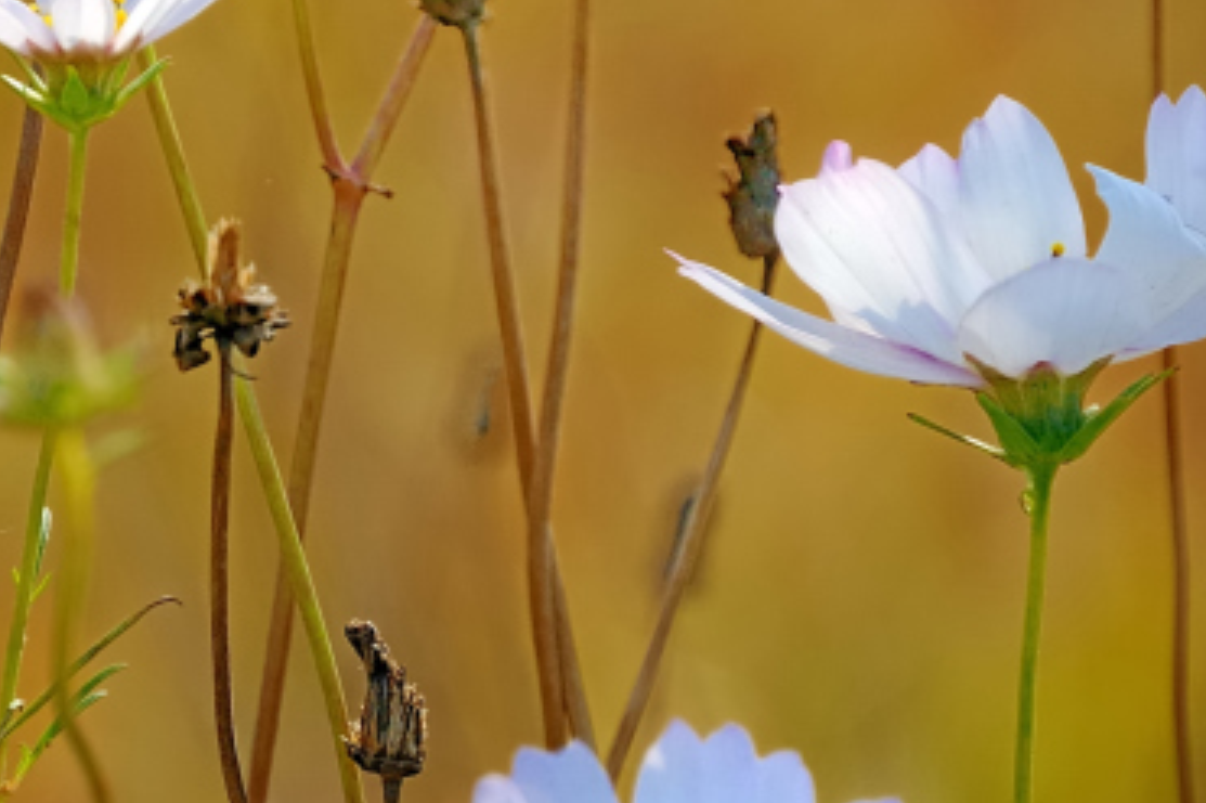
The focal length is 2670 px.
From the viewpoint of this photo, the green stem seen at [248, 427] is 24.0 cm away.
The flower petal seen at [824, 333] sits 24.1 cm from the camera.
